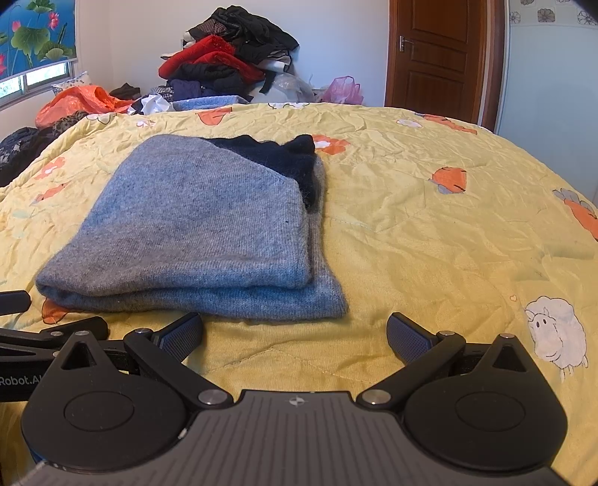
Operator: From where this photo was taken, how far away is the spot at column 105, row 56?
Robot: approximately 178.0 cm
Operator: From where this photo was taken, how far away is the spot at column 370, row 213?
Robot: approximately 23.4 cm
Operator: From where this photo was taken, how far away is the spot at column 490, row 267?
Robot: approximately 17.2 cm
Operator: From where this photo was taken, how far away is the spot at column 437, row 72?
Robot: approximately 177.1 cm
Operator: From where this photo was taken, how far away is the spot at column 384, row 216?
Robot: approximately 23.1 cm
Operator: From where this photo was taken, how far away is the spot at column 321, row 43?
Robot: approximately 180.3 cm
